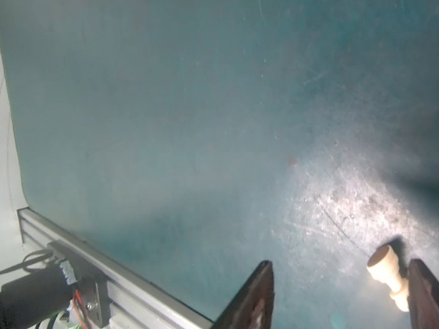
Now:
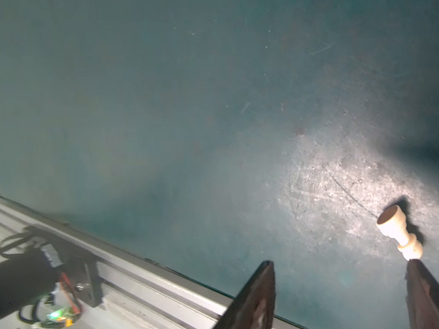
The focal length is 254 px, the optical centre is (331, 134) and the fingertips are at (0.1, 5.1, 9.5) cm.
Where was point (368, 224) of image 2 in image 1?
[360, 263]
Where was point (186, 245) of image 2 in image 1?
[186, 271]
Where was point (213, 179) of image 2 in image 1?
[212, 206]
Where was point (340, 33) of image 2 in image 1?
[331, 62]
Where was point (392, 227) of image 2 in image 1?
[383, 270]
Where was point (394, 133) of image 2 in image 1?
[386, 167]
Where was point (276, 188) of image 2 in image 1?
[269, 218]
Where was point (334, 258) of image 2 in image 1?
[326, 298]
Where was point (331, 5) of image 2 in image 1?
[322, 35]
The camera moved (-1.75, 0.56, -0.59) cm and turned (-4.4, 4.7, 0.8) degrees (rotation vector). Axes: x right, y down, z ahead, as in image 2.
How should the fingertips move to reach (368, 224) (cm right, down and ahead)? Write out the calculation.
Match in image 1: (360, 263)
Lens distortion: small
With the camera's turn undone = (360, 263) rotated by (4.4, -4.7, -0.8) degrees = (340, 238)
Parallax in x = 340 − 368 = -28 px
Pixels from centre = 340 − 331 = 9 px
Depth = (focal length × move right − pixels from centre × move ahead) / parallax = (254 × (-1.75) − 9 × (-0.59)) / (-28) = (-444.5 − (-5.31)) / (-28) = -439.19 / (-28) = 15.7 cm
Right of the camera ≈ 2.3 cm
Down from the camera ≈ 5.2 cm
From the fingertips = (right, down, depth) − fingertips = (2.3, 5.2, 15.7) − (0.1, 5.1, 9.5) = (2.2, 0.1, 6.2) cm
Between the fingers? no
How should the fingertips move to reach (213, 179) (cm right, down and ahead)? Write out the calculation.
Match in image 1: (212, 206)
Lens distortion: small
With the camera's turn undone = (212, 206) rotated by (4.4, -4.7, -0.8) degrees = (189, 190)
Parallax in x = 189 − 213 = -24 px
Pixels from centre = 189 − 331 = -142 px
Depth = (focal length × move right − pixels from centre × move ahead) / parallax = (254 × (-1.75) − (-142) × (-0.59)) / (-24) = (-444.5 − 83.78) / (-24) = -528.28 / (-24) = 22.0 cm
Right of the camera ≈ -10.3 cm
Down from the camera ≈ 3.7 cm
From the fingertips = (right, down, depth) − fingertips = (-10.3, 3.7, 22.0) − (0.1, 5.1, 9.5) = (-10.4, -1.4, 12.5) cm
Between the fingers? no
